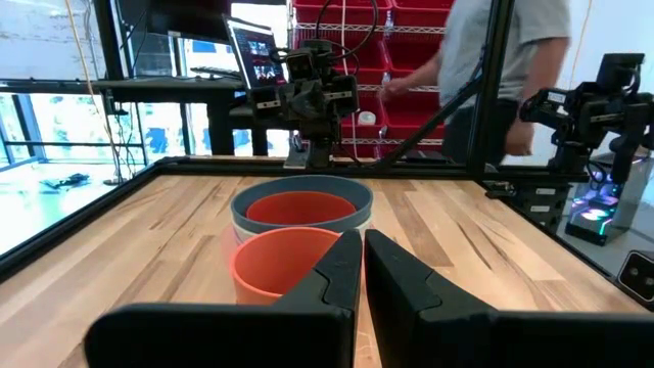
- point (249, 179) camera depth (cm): 77.0
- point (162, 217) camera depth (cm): 55.8
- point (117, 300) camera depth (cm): 35.6
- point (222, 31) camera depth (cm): 139.5
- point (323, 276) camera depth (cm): 7.1
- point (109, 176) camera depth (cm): 335.0
